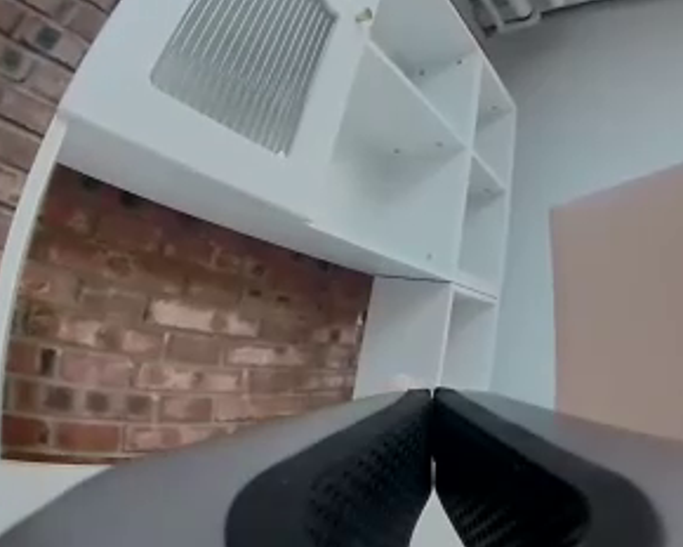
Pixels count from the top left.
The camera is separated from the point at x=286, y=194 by 42.4 cm.
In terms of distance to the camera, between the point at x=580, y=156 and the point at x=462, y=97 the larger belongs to the point at x=580, y=156.
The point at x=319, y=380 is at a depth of 92.5 cm.
